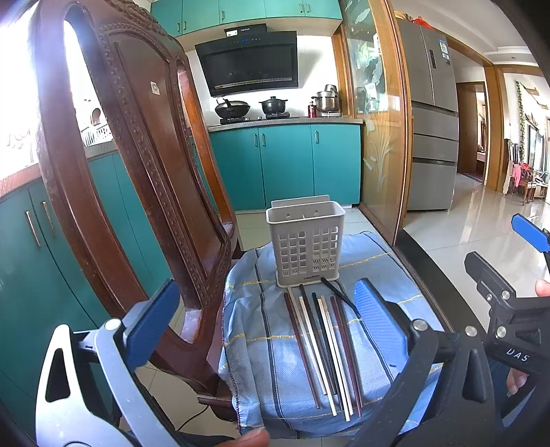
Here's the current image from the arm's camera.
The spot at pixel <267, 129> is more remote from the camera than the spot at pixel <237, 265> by 1.1 m.
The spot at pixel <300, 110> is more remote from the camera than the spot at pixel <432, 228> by 0.6 m.
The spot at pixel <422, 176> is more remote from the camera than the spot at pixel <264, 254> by 0.9 m.
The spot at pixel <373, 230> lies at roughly 1.4 m from the camera.
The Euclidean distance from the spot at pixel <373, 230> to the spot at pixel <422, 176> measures 0.7 m.
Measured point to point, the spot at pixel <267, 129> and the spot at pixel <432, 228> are 1.6 m apart.
